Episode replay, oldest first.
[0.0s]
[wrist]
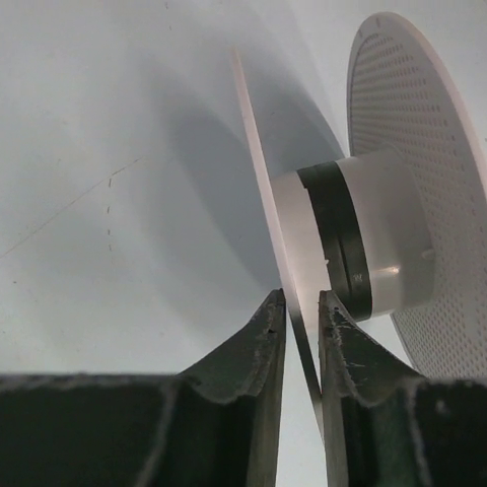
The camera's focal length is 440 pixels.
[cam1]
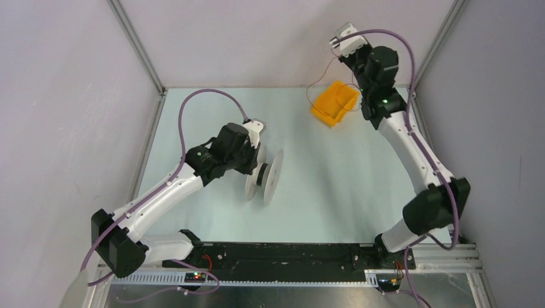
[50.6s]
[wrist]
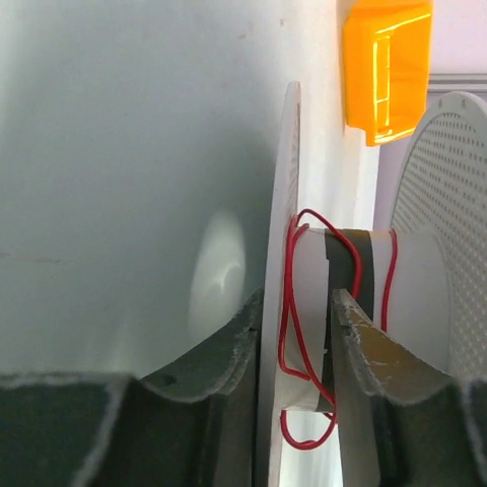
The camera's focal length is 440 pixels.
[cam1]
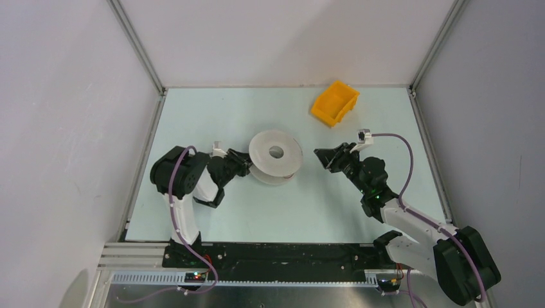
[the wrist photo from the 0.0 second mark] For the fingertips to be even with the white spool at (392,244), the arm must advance 4 cm.
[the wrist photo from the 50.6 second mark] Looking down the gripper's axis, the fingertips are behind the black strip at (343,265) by 3 cm.
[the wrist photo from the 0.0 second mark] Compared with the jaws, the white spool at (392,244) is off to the right.
